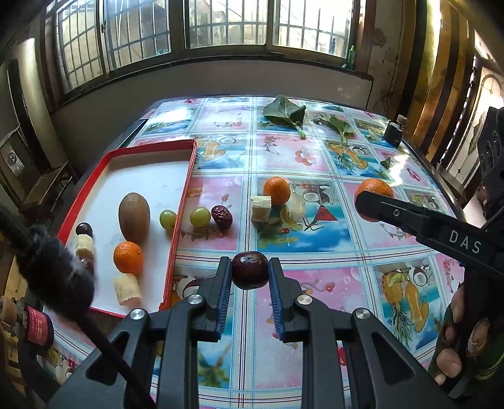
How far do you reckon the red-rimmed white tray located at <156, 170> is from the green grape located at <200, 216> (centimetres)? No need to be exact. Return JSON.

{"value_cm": 15}

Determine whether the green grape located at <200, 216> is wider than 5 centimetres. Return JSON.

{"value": false}

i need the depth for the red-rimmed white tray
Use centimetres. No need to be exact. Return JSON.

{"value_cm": 30}

